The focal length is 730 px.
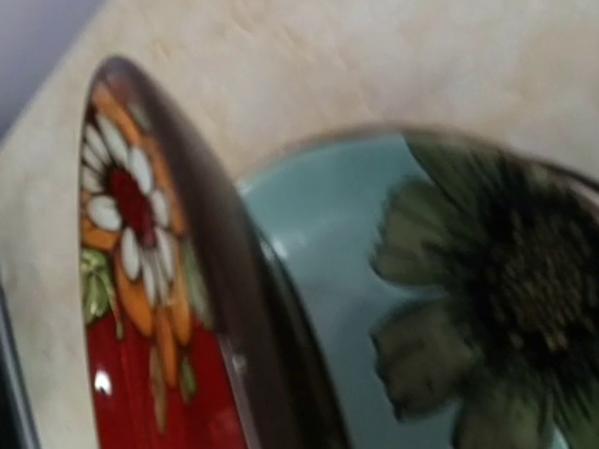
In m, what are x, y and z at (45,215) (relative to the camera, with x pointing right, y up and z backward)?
(-0.154, 0.006, -0.433)

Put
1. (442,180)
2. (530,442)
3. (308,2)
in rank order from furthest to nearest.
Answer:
(308,2) > (442,180) > (530,442)

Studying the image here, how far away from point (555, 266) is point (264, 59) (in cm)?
21.7

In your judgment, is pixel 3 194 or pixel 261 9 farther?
pixel 3 194

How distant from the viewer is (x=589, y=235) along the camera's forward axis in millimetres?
151

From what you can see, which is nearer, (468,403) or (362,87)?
(468,403)

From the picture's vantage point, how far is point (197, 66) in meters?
0.38

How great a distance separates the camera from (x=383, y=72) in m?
0.29

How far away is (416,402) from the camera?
188 mm

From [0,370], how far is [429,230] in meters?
0.31

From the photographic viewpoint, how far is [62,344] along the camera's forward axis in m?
0.38

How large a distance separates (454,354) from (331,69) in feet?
0.54

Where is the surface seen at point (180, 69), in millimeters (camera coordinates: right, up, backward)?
(-64, 82, -386)

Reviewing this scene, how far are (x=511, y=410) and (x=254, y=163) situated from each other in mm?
186

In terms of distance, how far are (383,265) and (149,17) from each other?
0.927 ft

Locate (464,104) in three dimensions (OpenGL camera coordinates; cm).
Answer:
(6.0, 4.4, -26.2)

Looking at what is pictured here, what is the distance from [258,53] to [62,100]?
178 mm

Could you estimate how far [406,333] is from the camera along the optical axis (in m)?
0.20

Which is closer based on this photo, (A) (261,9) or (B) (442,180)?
(B) (442,180)

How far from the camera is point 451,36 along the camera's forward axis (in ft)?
0.90

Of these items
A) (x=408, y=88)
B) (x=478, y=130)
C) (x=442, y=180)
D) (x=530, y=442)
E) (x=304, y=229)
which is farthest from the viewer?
(x=408, y=88)

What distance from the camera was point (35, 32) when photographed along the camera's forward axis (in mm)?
492

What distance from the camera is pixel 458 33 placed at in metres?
0.27
